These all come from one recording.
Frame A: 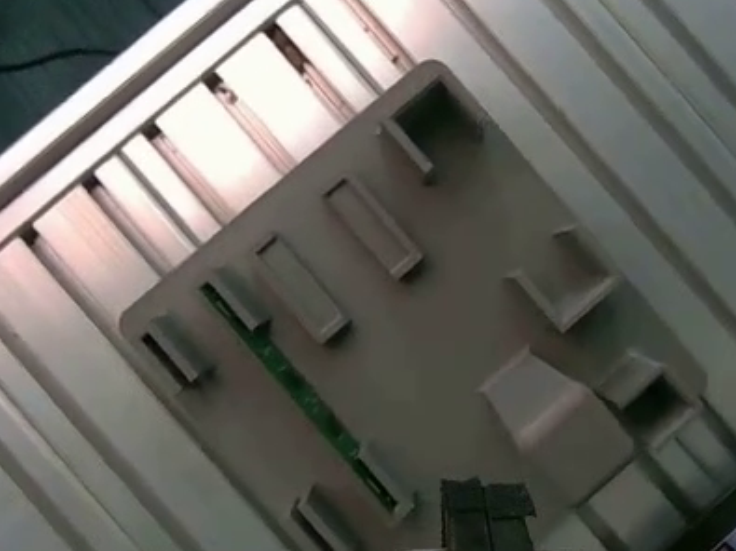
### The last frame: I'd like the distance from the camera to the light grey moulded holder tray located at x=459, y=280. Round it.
36 cm

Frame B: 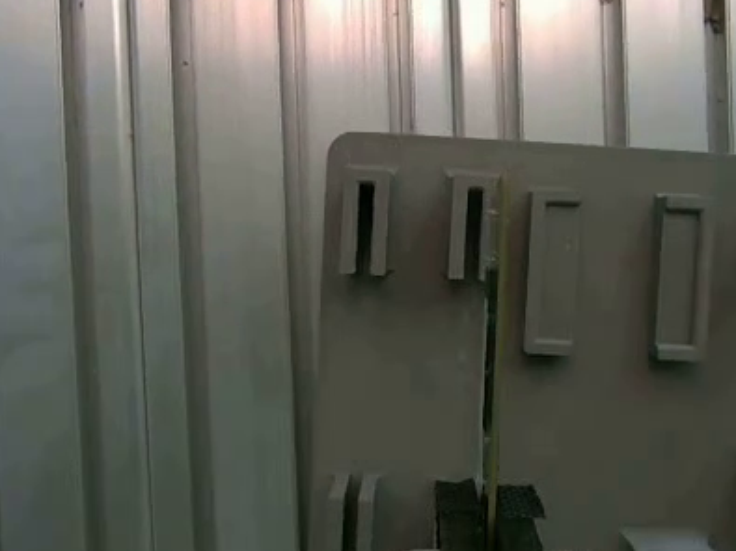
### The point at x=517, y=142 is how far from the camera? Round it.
26 cm

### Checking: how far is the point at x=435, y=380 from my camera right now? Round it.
27 cm

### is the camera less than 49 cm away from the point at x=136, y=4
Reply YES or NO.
YES

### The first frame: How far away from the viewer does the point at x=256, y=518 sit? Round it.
38 cm

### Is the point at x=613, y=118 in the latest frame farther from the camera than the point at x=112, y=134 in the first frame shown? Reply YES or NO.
NO

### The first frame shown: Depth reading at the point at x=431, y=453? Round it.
37 cm

